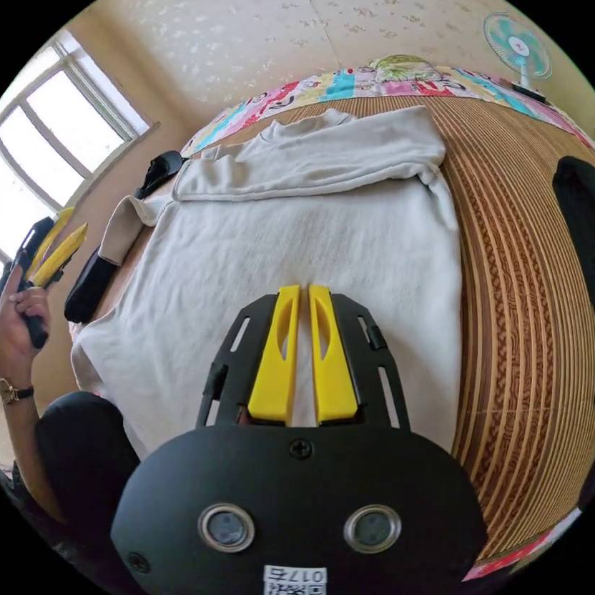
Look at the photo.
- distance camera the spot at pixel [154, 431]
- 15.5 cm
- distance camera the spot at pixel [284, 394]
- 6.5 cm
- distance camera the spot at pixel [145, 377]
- 19.1 cm
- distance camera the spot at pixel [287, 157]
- 27.7 cm
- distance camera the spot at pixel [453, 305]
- 12.4 cm
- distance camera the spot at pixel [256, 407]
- 6.1 cm
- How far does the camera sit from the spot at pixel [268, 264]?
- 20.4 cm
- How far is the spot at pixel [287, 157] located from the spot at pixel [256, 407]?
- 34.0 cm
